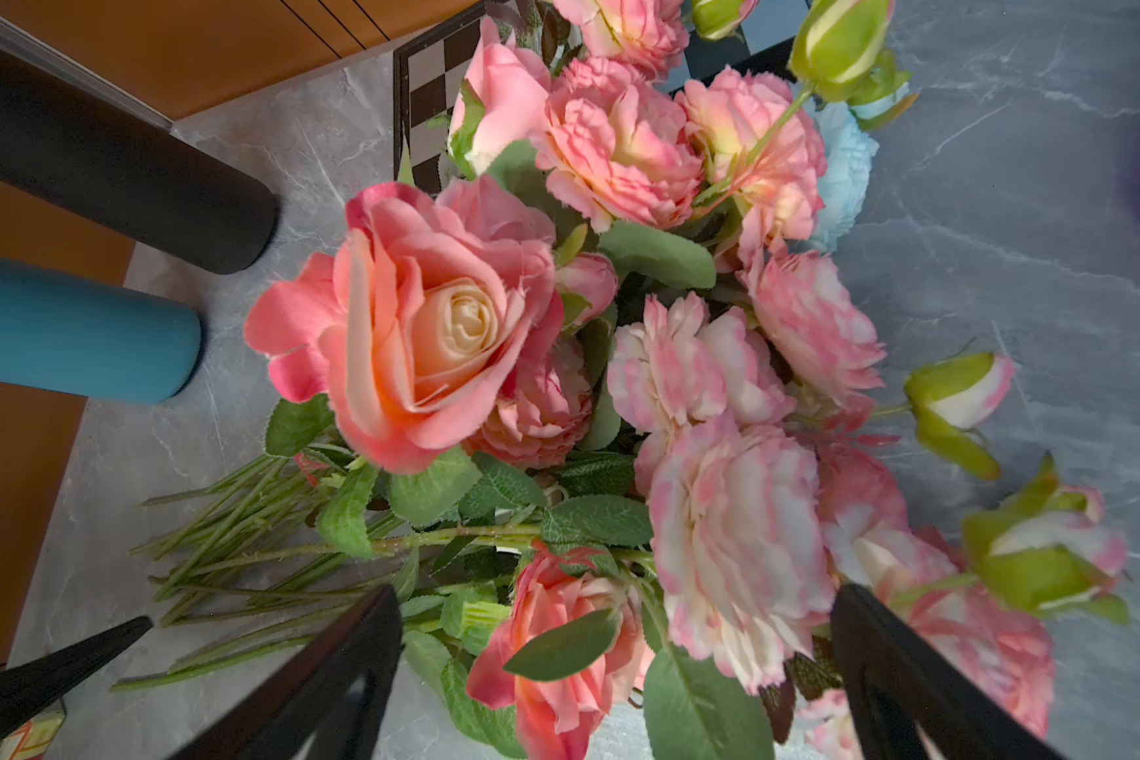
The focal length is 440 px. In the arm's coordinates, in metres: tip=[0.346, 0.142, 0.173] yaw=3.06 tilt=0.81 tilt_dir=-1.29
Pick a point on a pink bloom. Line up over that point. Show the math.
Pink bloom: pixel (561, 709)
Spot straight below the gripper: (660, 579)
Offset right in the image ≈ -0.052 m
Offset up in the image ≈ -0.052 m
Image right, in the arm's axes = (cos(yaw), sin(yaw)) = (cos(3.06), sin(3.06)) = (-0.997, 0.082)
Image up, in the arm's axes = (-sin(yaw), cos(yaw)) = (-0.082, -0.997)
Move = offset right · image right + offset up · image up = -0.052 · (-0.997, 0.082) + (-0.052) · (-0.082, -0.997) = (0.056, 0.048) m
New position = tip + move = (0.346, 0.142) + (0.056, 0.048) = (0.402, 0.190) m
Length of the move = √(0.056² + 0.048²) = 0.074 m
Lined up already (within 0.02 m)? 0.074 ≥ 0.02, so no
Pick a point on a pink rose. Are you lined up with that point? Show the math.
Pink rose: pixel (403, 324)
Spot straight below the gripper: (660, 579)
Offset right in the image ≈ -0.050 m
Offset up in the image ≈ 0.059 m
Image right, in the arm's axes = (cos(yaw), sin(yaw)) = (cos(3.06), sin(3.06)) = (-0.997, 0.082)
Image up, in the arm's axes = (-sin(yaw), cos(yaw)) = (-0.082, -0.997)
Move = offset right · image right + offset up · image up = -0.050 · (-0.997, 0.082) + 0.059 · (-0.082, -0.997) = (0.045, -0.063) m
New position = tip + move = (0.346, 0.142) + (0.045, -0.063) = (0.391, 0.079) m
Length of the move = √(0.045² + (-0.063)²) = 0.077 m
Lined up (within 0.02 m)? 0.077 ≥ 0.02, so no
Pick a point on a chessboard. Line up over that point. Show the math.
Chessboard: pixel (430, 62)
Spot straight below the gripper: (660, 579)
Offset right in the image ≈ -0.208 m
Offset up in the image ≈ 0.335 m
Image right, in the arm's axes = (cos(yaw), sin(yaw)) = (cos(3.06), sin(3.06)) = (-0.997, 0.082)
Image up, in the arm's axes = (-sin(yaw), cos(yaw)) = (-0.082, -0.997)
Move = offset right · image right + offset up · image up = -0.208 · (-0.997, 0.082) + 0.335 · (-0.082, -0.997) = (0.180, -0.351) m
New position = tip + move = (0.346, 0.142) + (0.180, -0.351) = (0.526, -0.209) m
Length of the move = √(0.180² + (-0.351)²) = 0.394 m
Lined up already (within 0.02 m)? 0.394 ≥ 0.02, so no
